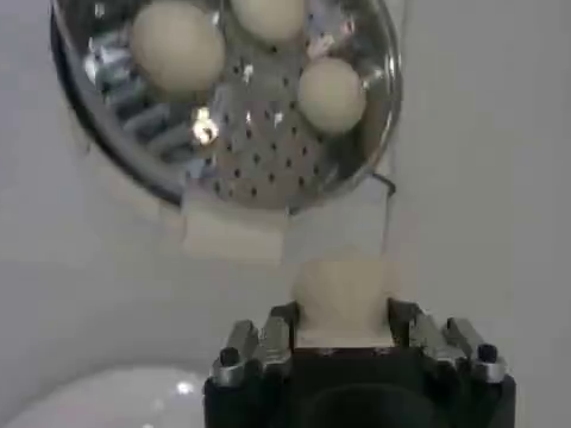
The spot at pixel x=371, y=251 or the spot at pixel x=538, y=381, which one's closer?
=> the spot at pixel x=538, y=381
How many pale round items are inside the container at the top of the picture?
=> Three
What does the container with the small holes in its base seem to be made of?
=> It seems to be made of shiny metal.
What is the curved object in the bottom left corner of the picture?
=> A glossy white dish, like a plate or bowl
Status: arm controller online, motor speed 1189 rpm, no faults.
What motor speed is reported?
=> The reported motor speed is 1189 rpm.
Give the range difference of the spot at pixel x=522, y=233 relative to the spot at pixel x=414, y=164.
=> -19.4 cm
